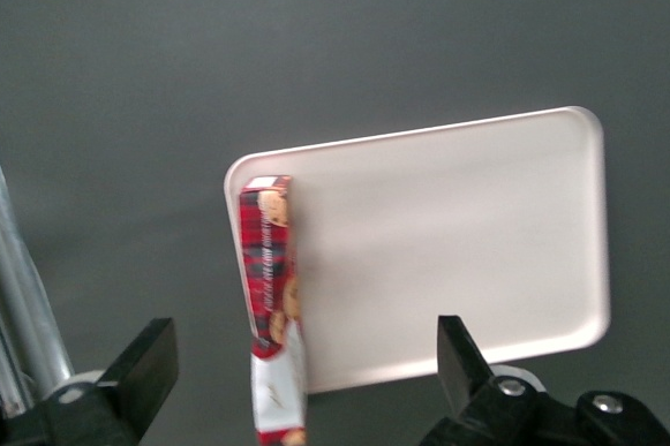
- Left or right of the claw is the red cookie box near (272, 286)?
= left
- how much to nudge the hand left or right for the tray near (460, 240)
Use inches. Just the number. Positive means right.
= +5.5
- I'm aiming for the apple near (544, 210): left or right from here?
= not in the image
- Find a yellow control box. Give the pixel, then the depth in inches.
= not in view
